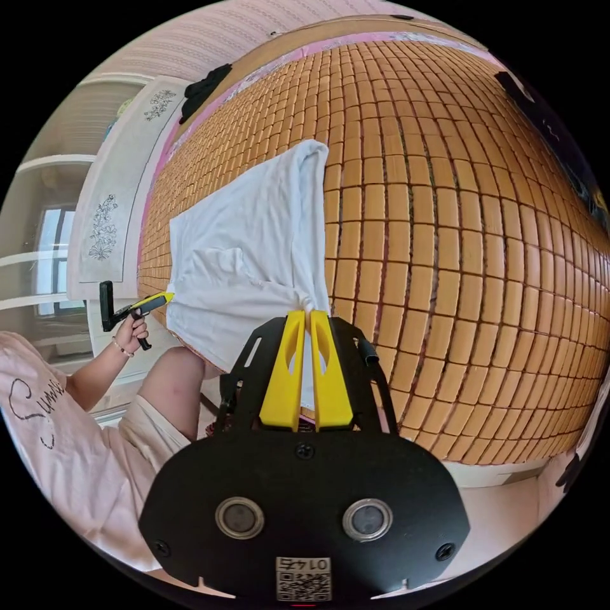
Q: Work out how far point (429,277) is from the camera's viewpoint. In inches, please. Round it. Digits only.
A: 5
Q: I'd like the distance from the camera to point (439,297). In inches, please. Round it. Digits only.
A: 5
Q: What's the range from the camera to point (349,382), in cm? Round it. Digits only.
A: 7
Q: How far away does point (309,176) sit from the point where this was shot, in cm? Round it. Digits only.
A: 16
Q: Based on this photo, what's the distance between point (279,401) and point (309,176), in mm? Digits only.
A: 199
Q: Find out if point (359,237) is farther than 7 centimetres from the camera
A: Yes
